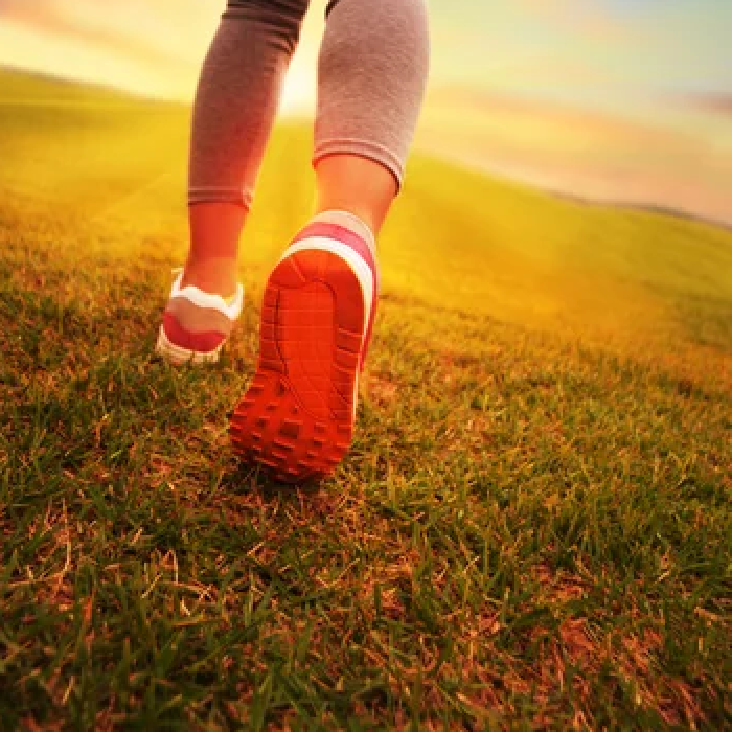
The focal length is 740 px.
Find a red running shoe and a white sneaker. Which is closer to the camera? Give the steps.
Red running shoe: pixel (310, 352), depth ≈ 58.7 cm
White sneaker: pixel (197, 323), depth ≈ 83.2 cm
Compare the depths: 58.7 < 83.2
Closer: red running shoe
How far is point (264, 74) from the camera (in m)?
0.830
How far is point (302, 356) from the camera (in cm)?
58.7
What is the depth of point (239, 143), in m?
0.829
